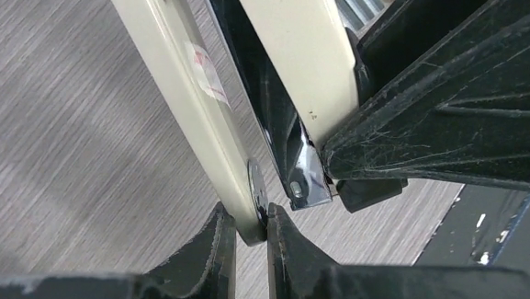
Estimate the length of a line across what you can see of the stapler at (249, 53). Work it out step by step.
True size ≈ 5.2 cm
Endpoints: (164, 98), (337, 8)
Apparent size = √((337 - 164)² + (98 - 8)²) = 195 px
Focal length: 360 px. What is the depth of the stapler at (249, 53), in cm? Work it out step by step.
Depth = focal length × true size / apparent size = 360 × 5.2 / 195 = 9.6 cm
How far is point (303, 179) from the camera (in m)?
0.13
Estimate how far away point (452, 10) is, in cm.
11.0
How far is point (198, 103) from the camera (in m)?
0.10
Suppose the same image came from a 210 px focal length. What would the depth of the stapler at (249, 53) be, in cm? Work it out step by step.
Depth = focal length × true size / apparent size = 210 × 5.2 / 195 = 5.6 cm
